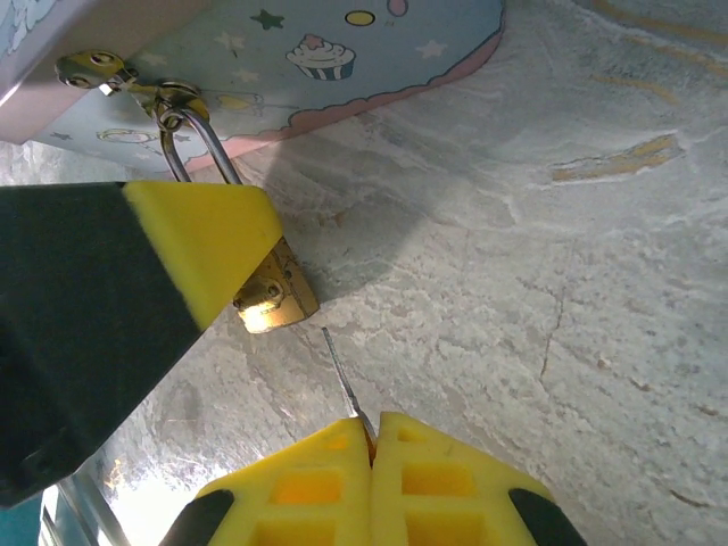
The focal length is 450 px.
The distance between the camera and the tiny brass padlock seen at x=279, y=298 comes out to 5 in.
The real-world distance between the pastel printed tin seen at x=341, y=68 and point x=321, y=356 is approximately 3 in.
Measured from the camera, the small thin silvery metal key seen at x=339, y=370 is 5 in away.
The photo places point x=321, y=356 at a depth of 6 in.
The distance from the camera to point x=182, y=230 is 4 in.
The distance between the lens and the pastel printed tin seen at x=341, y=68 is 5 in.
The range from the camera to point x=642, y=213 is 4 in.
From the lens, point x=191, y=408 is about 7 in away.
